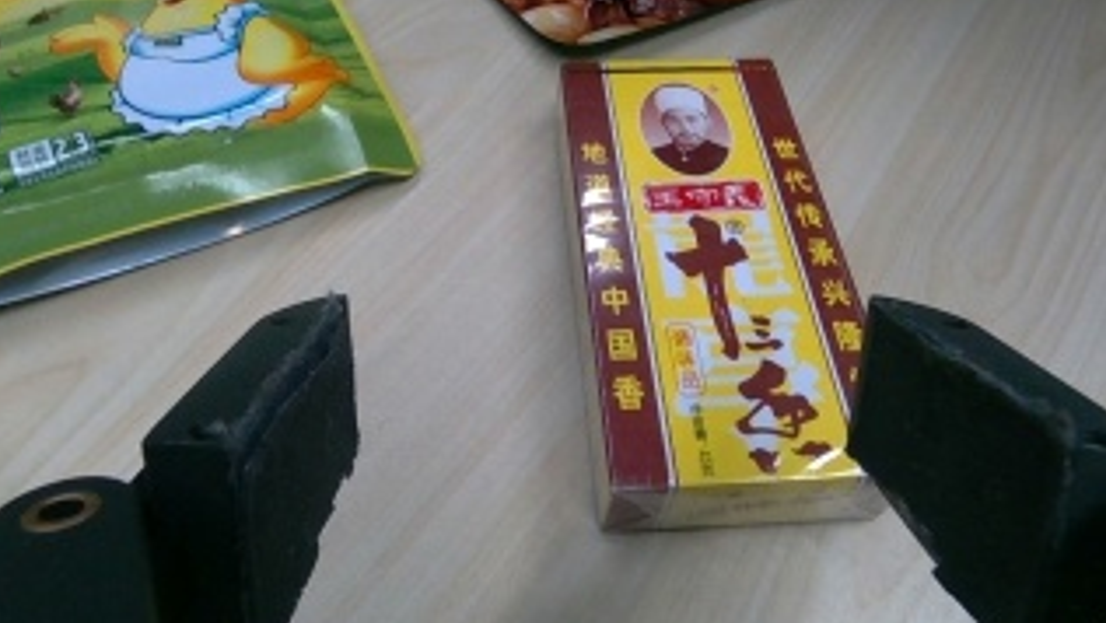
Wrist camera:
Question: What's the distance to the snack packet at pixel (92, 78) from the camera position?
Answer: About 192 mm

Question: Before the grasp: does the small box at pixel (722, 327) fit within a 140 mm grip aperture? Write 1 for yes and 0 for no.
Answer: 1

Question: Can you estimate how far the small box at pixel (722, 327) is from the snack packet at pixel (92, 78)?
Answer: About 168 mm

Question: Say the depth of the small box at pixel (722, 327).
Answer: About 156 mm

